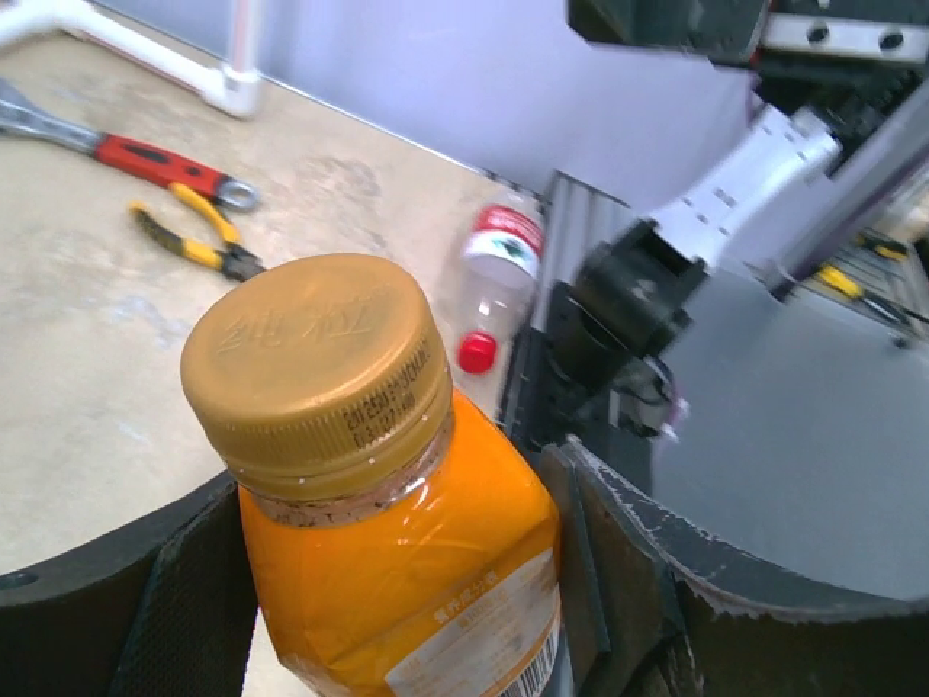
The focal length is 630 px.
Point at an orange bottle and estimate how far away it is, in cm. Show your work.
Location: (399, 508)
Opposite edges: (248, 536), (509, 445)
Apparent size = sqrt((509 - 248)^2 + (536 - 445)^2) = 276 px
Real size ≈ 5.1 cm
Distance from the camera = focal length * real size / apparent size = 630 * 5.1 / 276 = 11.6 cm
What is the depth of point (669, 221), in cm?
42.9
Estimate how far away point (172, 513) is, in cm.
9.8
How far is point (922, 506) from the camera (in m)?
0.609
